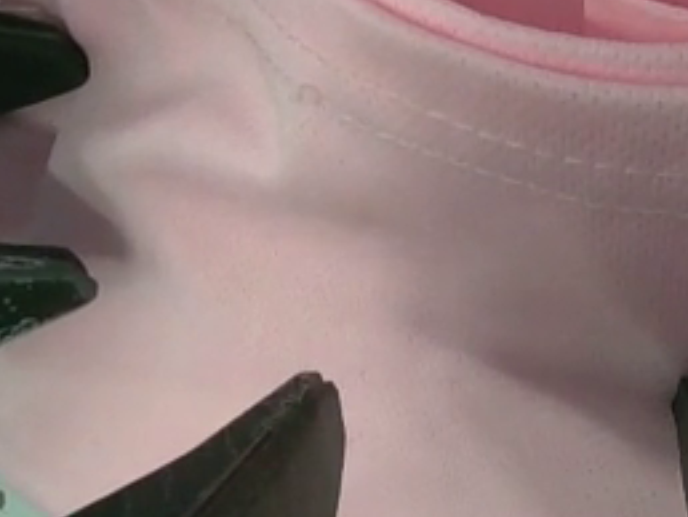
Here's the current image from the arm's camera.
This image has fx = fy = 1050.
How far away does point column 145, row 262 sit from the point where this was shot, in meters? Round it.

0.20

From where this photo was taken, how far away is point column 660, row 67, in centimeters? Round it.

12

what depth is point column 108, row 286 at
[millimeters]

216

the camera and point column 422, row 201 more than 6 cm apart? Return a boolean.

true

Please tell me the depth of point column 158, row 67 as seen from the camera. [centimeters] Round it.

19

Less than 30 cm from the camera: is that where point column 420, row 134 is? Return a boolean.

true

